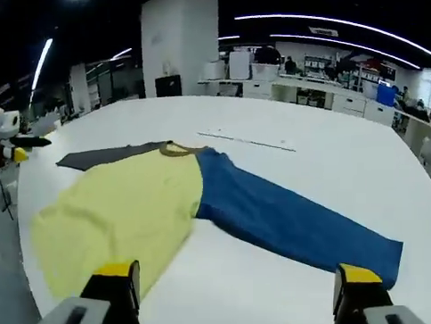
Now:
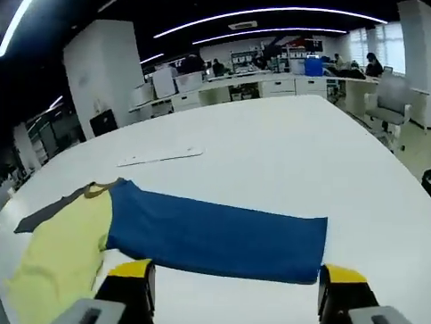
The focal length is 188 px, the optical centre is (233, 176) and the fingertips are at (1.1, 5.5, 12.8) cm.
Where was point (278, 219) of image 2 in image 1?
[367, 232]
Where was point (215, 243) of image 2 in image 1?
[319, 240]
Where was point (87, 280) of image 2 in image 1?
[166, 246]
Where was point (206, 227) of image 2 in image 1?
[310, 222]
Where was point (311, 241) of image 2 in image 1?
[390, 260]
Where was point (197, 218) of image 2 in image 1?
[301, 212]
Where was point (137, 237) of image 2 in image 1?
[236, 214]
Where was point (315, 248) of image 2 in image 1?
[393, 267]
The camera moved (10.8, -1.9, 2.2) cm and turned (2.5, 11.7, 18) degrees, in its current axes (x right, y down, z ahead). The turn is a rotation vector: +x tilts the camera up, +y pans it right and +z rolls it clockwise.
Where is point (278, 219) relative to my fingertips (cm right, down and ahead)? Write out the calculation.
Match in image 1: (367, 232)
Lens distortion: too large to triangulate
Estimated depth ≈ 22.3 cm
Right of the camera ≈ 5.5 cm
Down from the camera ≈ 5.3 cm
From the fingertips = (right, down, depth) - fingertips = (5.5, 5.3, 22.3) - (1.1, 5.5, 12.8) = (4.4, -0.2, 9.5) cm
If I closed now, would that point be between the fingertips? no
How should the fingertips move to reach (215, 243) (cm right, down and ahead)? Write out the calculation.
Match in image 1: (319, 240)
Lens distortion: too large to triangulate
Estimated depth ≈ 20.7 cm
Right of the camera ≈ -2.1 cm
Down from the camera ≈ 7.7 cm
From the fingertips = (right, down, depth) - fingertips = (-2.1, 7.7, 20.7) - (1.1, 5.5, 12.8) = (-3.2, 2.2, 7.9) cm
If I closed now, would that point be between the fingertips? no
